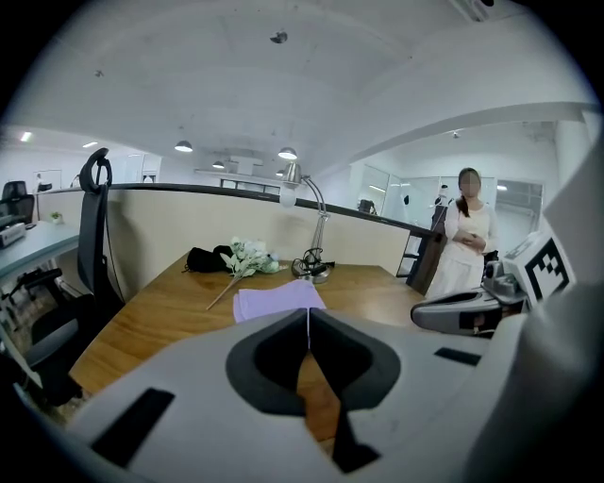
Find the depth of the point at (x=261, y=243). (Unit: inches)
18.5 in.
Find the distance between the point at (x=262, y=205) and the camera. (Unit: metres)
It's about 0.573 m away.
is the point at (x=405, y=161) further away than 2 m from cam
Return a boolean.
true
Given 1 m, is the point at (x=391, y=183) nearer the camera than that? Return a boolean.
false
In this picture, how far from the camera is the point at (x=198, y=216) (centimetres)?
51.9 cm, roughly.
